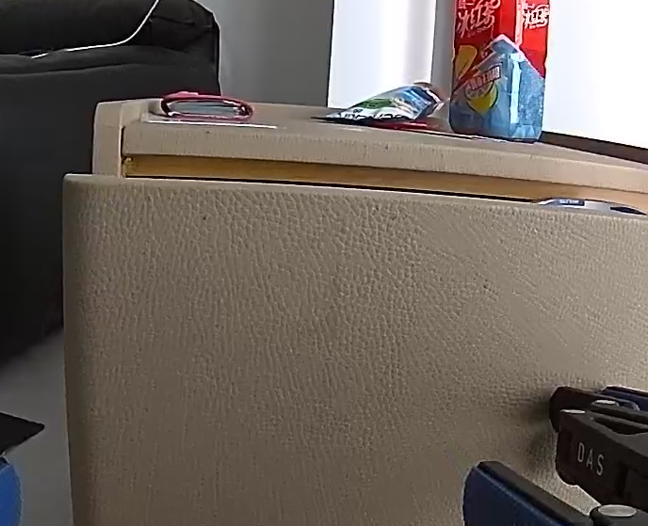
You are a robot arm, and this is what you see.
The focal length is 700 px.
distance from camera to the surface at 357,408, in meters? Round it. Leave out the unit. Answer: 0.25
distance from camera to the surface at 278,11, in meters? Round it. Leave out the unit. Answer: 1.81
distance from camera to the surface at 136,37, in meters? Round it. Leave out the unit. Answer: 1.49
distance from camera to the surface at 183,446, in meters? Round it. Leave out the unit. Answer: 0.24
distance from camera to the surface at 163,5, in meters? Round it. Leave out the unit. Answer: 1.56
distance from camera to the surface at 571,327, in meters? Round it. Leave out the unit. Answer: 0.26
